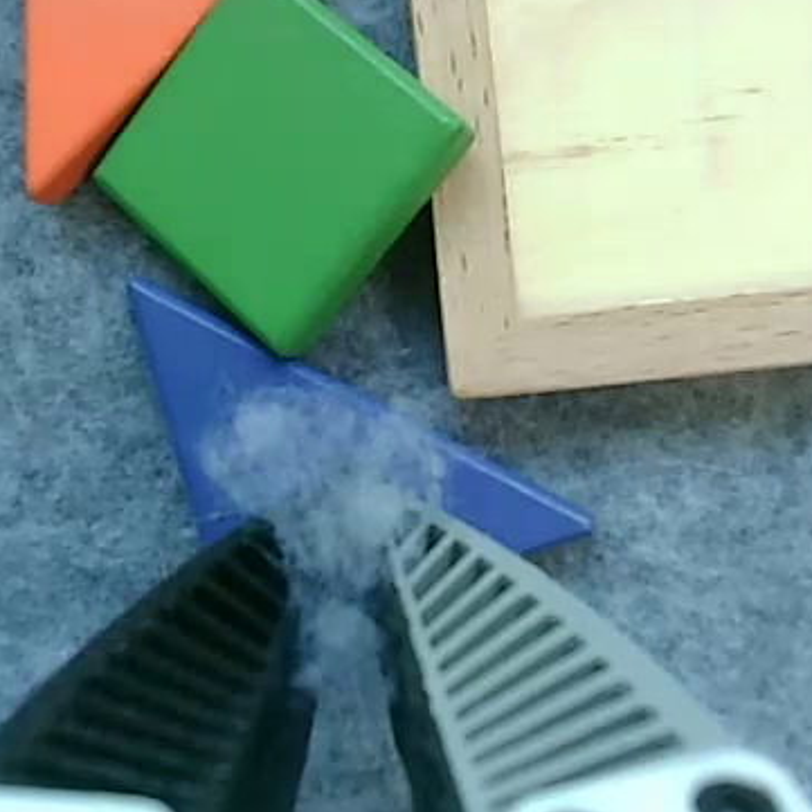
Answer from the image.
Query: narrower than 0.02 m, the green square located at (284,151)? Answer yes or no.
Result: no
